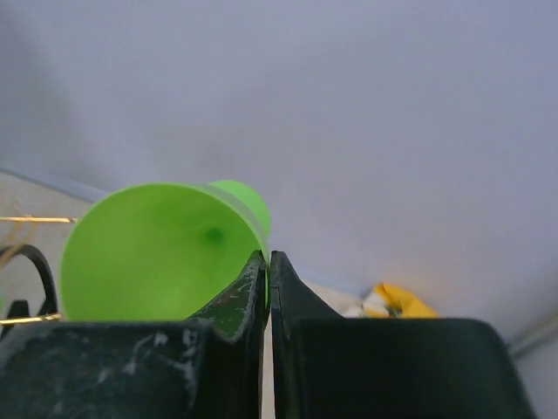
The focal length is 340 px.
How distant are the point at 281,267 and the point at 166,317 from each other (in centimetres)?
9.3

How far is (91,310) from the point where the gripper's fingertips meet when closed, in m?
0.083

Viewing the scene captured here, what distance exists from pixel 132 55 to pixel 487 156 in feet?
1.731

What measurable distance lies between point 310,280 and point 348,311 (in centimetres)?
10.8

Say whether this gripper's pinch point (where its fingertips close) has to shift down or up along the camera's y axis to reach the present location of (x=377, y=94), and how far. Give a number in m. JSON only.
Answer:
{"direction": "up", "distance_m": 0.175}

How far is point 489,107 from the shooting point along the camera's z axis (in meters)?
0.423

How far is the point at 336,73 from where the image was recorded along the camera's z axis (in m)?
0.445

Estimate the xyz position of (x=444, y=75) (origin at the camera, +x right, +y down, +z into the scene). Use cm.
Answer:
(20.2, -16.7, 41.3)

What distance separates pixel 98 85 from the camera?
0.552m

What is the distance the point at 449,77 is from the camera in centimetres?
41.3

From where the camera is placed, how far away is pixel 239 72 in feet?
1.568

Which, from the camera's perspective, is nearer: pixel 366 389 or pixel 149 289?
pixel 366 389

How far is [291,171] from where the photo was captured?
56.1 centimetres

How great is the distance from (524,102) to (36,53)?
2.331ft

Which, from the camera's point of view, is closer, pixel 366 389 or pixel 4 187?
pixel 366 389

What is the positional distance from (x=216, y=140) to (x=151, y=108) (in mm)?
117

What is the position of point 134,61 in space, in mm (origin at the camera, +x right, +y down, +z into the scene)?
(-216, -226, 508)

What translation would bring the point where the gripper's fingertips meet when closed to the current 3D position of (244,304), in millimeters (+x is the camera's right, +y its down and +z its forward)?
(-5, 4, -60)

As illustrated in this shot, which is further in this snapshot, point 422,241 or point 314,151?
point 422,241

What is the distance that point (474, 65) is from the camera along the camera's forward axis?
15.69 inches

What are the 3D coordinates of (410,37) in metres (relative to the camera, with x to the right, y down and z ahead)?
(0.154, -0.204, 0.397)

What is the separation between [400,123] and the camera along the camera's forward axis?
464mm

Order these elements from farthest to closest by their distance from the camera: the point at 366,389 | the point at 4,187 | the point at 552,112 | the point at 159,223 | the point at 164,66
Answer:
the point at 4,187
the point at 164,66
the point at 552,112
the point at 159,223
the point at 366,389

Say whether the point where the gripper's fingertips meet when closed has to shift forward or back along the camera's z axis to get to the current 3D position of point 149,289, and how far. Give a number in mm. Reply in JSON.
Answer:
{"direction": "forward", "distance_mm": 33}

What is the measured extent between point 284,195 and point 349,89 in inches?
8.40

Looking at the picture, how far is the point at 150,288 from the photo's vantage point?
182 mm

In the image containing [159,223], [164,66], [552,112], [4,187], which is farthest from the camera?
[4,187]
